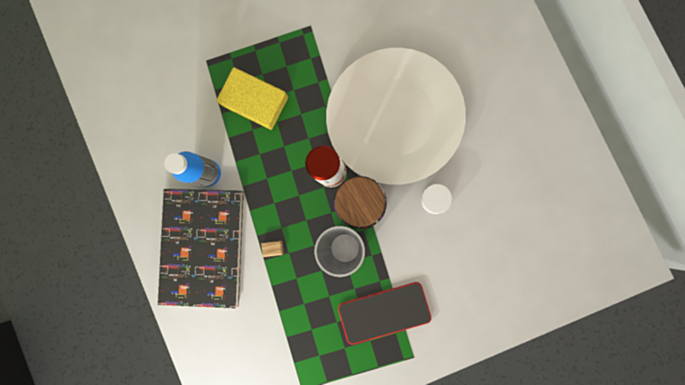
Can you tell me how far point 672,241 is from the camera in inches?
34.19

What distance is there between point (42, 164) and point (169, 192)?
1.232 m

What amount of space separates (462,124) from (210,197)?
0.450m

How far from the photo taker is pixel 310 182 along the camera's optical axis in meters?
0.881

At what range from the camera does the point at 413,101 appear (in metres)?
0.873

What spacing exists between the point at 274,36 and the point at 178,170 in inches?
12.45

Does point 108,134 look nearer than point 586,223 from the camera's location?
No

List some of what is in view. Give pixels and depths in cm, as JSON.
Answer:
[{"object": "jar", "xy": [360, 202], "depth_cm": 76.5}, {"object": "sponge", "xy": [253, 98], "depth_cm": 86.0}, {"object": "phone", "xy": [384, 313], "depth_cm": 84.8}, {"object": "plate", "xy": [396, 115], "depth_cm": 87.3}]

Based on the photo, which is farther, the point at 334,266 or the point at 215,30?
the point at 215,30

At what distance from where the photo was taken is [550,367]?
163.7cm

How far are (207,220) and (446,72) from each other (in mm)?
484

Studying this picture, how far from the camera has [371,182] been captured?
765mm

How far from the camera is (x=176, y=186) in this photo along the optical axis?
901mm

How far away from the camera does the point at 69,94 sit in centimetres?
92.9

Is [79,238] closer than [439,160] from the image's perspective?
No

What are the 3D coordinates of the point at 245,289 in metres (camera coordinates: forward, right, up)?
(0.879, -0.169, -0.169)

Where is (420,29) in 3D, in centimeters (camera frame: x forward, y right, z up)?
(88.4, 13.7, 28.7)

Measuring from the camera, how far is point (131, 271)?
1771mm
